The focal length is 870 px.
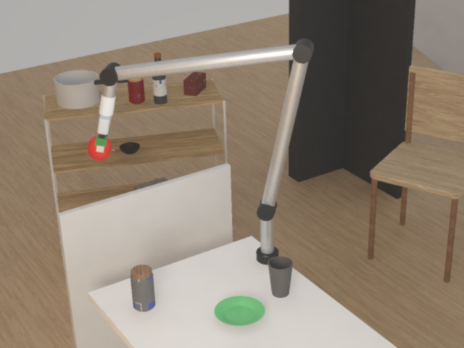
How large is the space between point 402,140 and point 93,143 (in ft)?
7.27

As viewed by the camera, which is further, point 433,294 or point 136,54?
point 136,54

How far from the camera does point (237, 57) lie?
8.319ft

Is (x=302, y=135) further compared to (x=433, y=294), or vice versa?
(x=302, y=135)

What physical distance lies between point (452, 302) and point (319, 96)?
143.1 centimetres

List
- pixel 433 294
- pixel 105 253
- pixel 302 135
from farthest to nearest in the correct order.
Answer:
1. pixel 302 135
2. pixel 433 294
3. pixel 105 253

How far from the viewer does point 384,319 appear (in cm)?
371.1

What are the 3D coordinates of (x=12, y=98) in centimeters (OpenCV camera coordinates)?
(-155.9, -53.3, 615.7)

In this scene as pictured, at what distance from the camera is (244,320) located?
2541mm

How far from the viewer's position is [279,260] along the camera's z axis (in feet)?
8.72

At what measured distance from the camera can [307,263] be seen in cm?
412.2

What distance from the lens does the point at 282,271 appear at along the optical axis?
8.506ft

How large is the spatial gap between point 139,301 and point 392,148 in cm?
235.6

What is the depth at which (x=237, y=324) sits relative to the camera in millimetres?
2509

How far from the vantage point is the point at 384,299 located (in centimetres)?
384.0

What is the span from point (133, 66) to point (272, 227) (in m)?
0.67

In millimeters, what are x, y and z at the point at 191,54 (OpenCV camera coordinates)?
(-328, -962, 6942)
